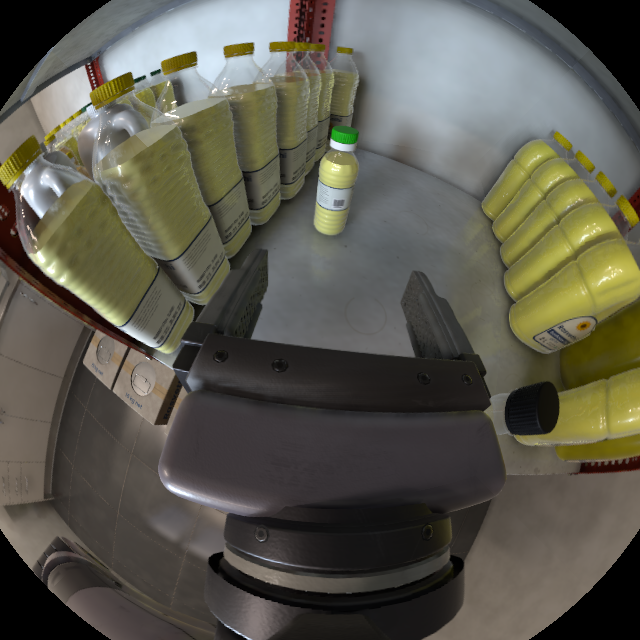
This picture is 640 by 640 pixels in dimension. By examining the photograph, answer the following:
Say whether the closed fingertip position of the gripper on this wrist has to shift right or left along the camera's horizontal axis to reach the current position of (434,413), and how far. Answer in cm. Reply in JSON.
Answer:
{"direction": "right", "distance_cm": 2.0}

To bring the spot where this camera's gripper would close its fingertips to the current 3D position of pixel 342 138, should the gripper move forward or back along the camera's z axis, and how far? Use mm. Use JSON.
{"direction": "forward", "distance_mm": 39}

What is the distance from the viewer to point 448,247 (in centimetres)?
34.9

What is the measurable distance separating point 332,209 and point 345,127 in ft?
0.361

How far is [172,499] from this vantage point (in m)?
0.942

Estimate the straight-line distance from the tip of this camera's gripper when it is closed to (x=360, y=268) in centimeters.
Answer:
17.0

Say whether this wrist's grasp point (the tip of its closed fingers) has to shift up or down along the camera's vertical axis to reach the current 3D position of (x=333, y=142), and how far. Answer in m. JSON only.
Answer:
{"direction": "up", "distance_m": 0.164}

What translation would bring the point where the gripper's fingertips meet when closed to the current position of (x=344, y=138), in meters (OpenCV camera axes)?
(0.013, -0.161, 0.038)

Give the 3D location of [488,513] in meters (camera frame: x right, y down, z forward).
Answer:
(1.322, 1.518, 0.989)

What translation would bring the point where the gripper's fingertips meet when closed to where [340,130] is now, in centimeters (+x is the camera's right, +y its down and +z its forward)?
(0.9, -17.2, 3.5)

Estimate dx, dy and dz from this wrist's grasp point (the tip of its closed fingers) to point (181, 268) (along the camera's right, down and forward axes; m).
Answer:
(-0.144, -0.020, 0.037)

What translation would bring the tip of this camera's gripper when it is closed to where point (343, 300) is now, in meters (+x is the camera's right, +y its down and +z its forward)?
(0.017, 0.004, 0.137)

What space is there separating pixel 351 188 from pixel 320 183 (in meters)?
0.039

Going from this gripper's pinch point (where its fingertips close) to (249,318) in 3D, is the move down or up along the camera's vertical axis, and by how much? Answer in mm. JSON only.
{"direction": "down", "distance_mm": 28}

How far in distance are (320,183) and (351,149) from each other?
0.061 metres

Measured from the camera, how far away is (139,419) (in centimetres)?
111.7

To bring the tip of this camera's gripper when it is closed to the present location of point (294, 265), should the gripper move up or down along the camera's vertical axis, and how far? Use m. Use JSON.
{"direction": "up", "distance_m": 0.044}

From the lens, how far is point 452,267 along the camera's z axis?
0.332 metres

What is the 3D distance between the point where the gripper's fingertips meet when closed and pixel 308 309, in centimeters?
13.1

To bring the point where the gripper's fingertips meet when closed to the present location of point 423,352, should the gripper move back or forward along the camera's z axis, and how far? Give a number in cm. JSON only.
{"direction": "back", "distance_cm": 3.6}
